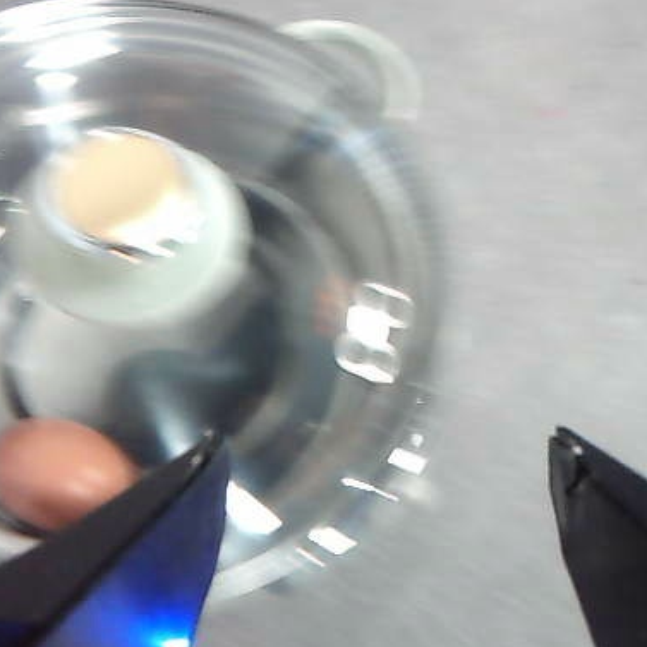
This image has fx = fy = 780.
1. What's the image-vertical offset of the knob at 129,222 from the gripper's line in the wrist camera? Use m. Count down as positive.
-0.010
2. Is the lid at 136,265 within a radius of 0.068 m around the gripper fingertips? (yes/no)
No
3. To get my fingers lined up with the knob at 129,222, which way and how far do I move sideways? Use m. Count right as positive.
-0.079
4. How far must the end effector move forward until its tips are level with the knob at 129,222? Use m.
0.117
